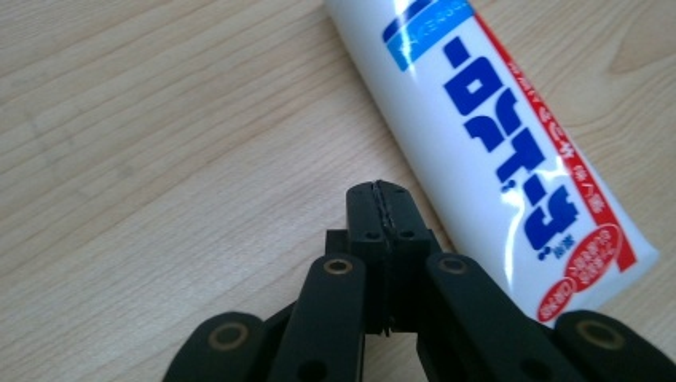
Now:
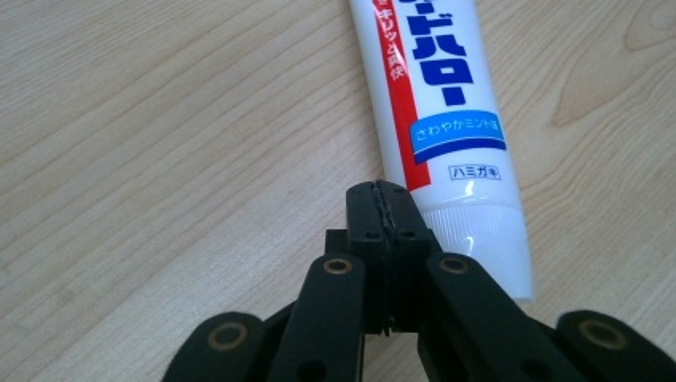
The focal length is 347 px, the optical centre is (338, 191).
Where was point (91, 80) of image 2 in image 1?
out of view
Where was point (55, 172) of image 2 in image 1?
[122, 57]
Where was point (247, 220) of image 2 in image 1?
[308, 122]
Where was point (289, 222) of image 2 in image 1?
[349, 128]
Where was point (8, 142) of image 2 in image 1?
[79, 24]
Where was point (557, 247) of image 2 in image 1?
[607, 182]
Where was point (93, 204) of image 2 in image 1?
[157, 90]
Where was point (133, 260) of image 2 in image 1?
[193, 145]
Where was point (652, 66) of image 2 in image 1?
out of view
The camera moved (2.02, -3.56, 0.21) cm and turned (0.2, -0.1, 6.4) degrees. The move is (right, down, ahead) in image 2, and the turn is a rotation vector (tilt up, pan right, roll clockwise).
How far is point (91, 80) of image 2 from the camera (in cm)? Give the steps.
Match in image 1: out of view, so can't triangulate
Depth by eye ≈ 14.6 cm
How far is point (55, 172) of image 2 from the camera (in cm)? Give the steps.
Match in image 1: (122, 57)
Lens distortion: small
Without the rotation = (122, 57) rotated by (-0.2, 0.1, -6.4) degrees = (110, 83)
Disparity in y = 83 - 172 = -89 px
Pixels from centre = 83 - 191 = -108 px
Depth = (focal length × move down - pixels from centre × move ahead) / disparity = (347 × (-3.56) - (-108) × 0.21) / (-89) = (-1235.32 - (-22.68)) / (-89) = -1212.64 / (-89) = 13.6 cm
